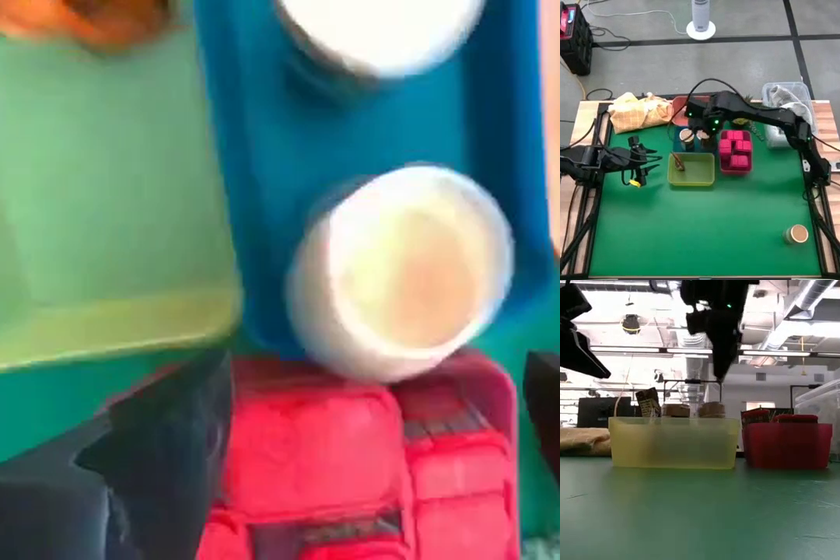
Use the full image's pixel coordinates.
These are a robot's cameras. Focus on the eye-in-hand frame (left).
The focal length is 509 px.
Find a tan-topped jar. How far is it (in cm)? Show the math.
Location: (400, 271)
Edge pixels: (346, 194), (452, 353)
Apparent size = sqrt((452 - 346)**2 + (353 - 194)**2) = 191 px
Physical size ~ 5.6 cm
Distance = focal length * physical size / apparent size = 509 * 5.6 / 191 = 14.9 cm
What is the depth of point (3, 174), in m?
0.248
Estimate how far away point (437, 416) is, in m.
0.206
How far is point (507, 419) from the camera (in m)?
0.205
